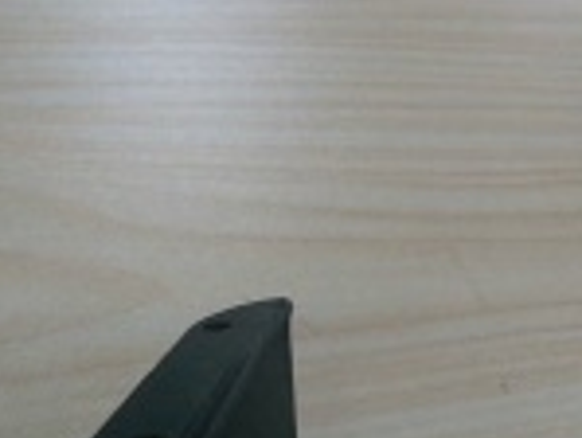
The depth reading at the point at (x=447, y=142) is 8.4 in.
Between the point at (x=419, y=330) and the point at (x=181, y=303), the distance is 1.8 in.
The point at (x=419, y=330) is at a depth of 6.6 in.
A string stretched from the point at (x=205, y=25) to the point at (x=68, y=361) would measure 4.3 in.
